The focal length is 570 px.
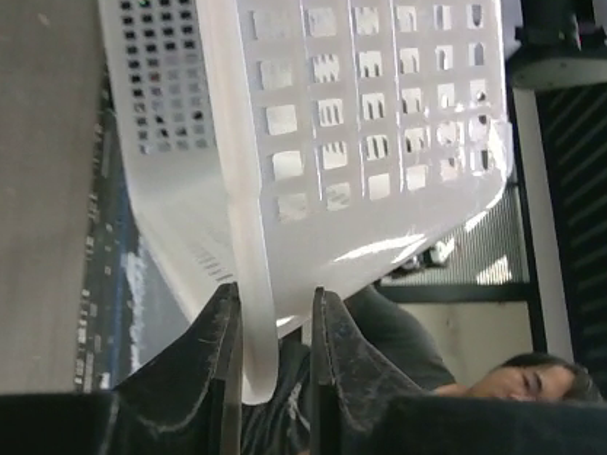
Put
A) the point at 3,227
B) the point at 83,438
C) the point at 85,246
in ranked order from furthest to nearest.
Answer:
the point at 85,246 > the point at 3,227 > the point at 83,438

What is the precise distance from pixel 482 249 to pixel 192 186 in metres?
5.51

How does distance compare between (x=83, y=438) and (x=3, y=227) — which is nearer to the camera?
(x=83, y=438)

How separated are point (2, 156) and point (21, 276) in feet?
0.20

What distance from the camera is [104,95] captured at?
408 millimetres

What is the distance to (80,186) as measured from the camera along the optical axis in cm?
36.4

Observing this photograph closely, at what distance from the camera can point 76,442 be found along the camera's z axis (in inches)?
1.59

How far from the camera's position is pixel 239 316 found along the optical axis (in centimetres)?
13.7

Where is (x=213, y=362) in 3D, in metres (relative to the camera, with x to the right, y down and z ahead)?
(-0.015, 0.023, 0.096)

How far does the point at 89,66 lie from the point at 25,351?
7.74 inches

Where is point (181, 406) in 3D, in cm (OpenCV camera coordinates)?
(-1.6, 2.4, 7.5)

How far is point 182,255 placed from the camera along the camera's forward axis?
0.23 metres

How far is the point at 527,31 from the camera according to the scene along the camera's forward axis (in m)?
0.52

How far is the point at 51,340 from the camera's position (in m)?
0.32

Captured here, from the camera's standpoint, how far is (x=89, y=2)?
1.250 ft

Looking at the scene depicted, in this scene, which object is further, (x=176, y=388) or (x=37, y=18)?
(x=37, y=18)

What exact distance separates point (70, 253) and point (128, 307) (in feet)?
0.41

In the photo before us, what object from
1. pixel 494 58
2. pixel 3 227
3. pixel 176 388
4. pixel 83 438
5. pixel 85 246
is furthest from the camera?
pixel 85 246

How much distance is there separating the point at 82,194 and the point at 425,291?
5.42m

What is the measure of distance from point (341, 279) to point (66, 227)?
0.23 m

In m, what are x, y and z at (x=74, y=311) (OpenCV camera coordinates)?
(-0.143, 0.053, 0.349)

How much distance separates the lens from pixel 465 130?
20.1 cm
